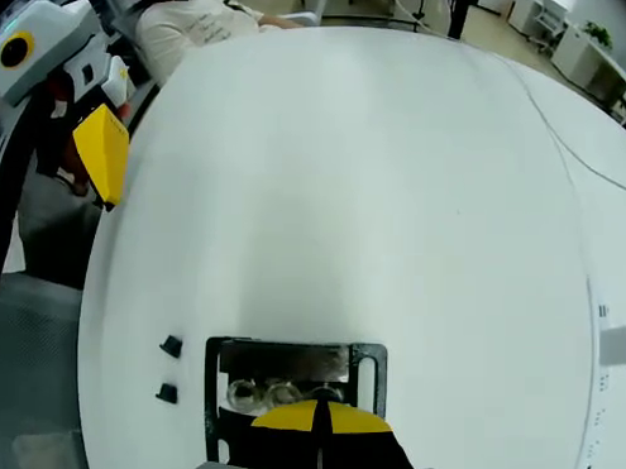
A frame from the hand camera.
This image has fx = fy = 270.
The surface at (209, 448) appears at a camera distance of 147 millimeters.
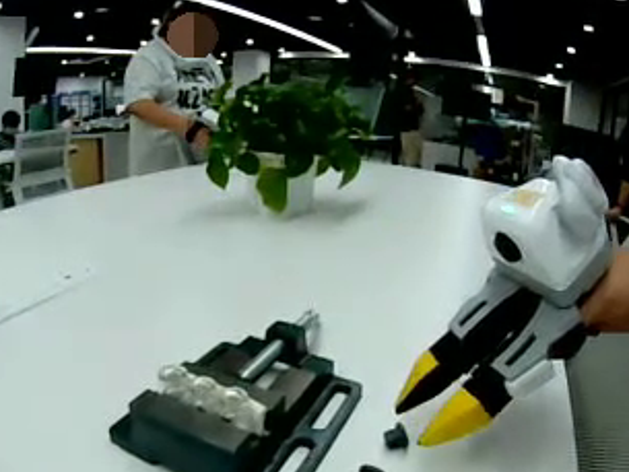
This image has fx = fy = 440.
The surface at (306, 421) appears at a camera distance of 285 millimeters.
